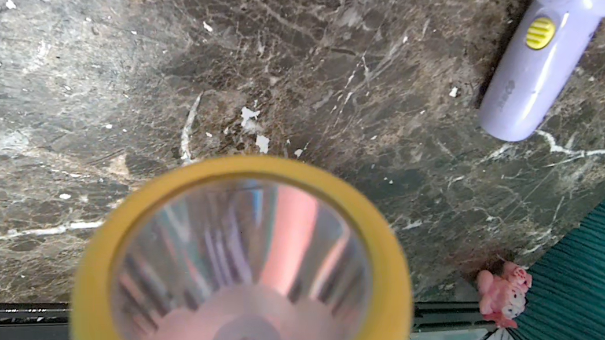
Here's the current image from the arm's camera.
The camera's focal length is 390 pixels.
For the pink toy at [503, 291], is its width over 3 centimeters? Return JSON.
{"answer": true}
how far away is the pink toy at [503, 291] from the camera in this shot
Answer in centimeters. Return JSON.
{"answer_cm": 43.5}
